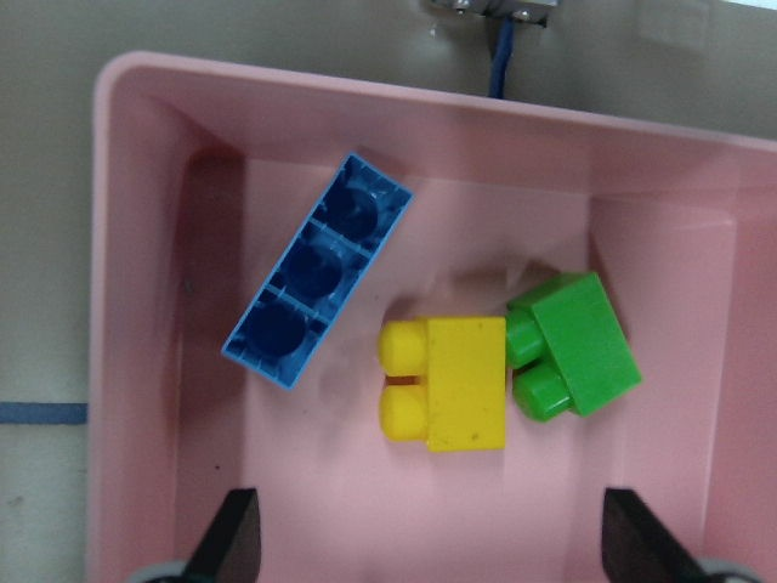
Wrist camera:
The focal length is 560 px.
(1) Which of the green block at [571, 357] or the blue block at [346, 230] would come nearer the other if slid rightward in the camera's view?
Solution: the blue block
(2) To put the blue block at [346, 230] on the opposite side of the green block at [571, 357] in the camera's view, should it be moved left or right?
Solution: right
